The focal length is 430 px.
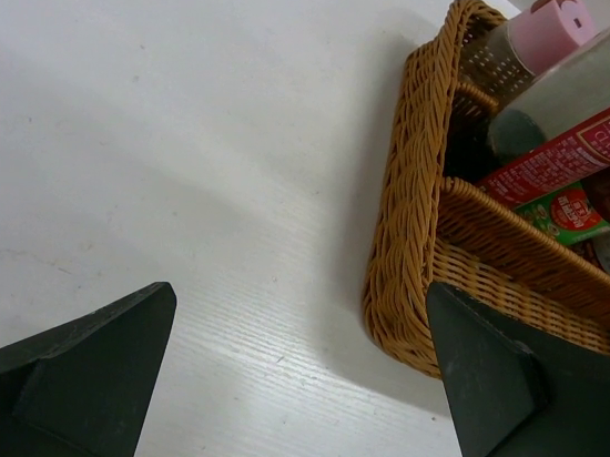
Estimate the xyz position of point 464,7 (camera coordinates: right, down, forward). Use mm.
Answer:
(121, -168, 329)

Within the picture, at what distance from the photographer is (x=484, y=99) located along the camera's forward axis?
11.93 inches

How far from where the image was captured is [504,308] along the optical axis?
310 mm

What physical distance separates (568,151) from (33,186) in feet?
0.902

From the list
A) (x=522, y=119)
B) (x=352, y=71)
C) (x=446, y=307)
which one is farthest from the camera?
(x=352, y=71)

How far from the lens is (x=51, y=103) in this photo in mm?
232

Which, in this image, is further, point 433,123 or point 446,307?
point 433,123

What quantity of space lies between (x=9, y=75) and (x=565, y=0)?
0.333m

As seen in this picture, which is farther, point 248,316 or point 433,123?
point 433,123

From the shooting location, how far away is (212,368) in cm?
22.0

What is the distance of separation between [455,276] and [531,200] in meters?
0.071

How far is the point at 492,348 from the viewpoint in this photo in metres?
0.093

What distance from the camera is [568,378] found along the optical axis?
6.5 cm

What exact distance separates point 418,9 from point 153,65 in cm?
27.1

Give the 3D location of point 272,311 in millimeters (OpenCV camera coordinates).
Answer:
(-18, 47, 245)

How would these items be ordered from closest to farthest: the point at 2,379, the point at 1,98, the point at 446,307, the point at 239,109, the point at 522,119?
the point at 2,379, the point at 446,307, the point at 1,98, the point at 522,119, the point at 239,109

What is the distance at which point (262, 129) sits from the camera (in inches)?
11.25

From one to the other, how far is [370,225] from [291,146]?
7.6 centimetres

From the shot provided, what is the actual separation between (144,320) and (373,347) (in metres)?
0.172

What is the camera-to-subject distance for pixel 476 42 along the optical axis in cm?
32.1

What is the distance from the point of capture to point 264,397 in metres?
0.227

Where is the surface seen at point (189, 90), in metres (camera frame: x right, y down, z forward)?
(-0.072, -0.085, 0.272)
